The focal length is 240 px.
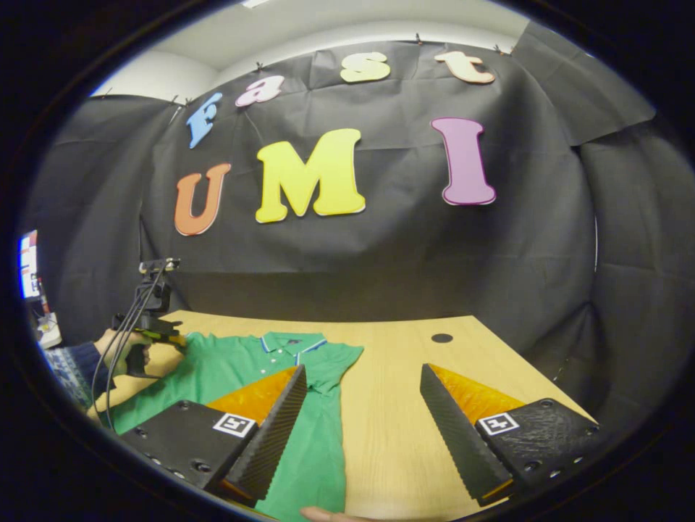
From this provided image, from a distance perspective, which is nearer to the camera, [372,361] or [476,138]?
[372,361]

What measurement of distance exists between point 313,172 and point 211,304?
2.111 ft

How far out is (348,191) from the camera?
0.624 metres

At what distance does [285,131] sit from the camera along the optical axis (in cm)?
68.4

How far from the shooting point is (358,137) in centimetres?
61.7

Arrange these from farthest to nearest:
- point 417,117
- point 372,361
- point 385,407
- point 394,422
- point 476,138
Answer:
point 417,117
point 476,138
point 372,361
point 385,407
point 394,422

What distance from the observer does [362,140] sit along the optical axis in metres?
0.615

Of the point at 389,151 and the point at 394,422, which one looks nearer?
the point at 394,422

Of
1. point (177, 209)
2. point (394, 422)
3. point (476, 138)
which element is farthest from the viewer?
point (177, 209)

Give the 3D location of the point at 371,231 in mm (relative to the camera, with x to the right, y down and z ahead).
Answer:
(64, -88, 609)

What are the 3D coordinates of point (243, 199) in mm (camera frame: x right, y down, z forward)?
(-357, -237, 712)

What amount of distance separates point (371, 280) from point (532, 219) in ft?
1.688

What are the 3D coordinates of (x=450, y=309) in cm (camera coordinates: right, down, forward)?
(30.5, 16.4, 62.7)

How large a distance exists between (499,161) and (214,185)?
96.9cm

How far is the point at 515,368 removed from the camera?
0.311m

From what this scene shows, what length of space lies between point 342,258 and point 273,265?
21.9 centimetres

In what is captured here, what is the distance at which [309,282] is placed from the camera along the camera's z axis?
66.8 centimetres

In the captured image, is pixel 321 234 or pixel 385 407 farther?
pixel 321 234

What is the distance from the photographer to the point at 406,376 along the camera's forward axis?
14.58 inches

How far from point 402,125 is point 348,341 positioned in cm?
72.2

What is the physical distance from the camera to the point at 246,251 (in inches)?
27.58

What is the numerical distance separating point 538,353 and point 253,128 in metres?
1.363

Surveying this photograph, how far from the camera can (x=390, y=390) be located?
1.101 feet
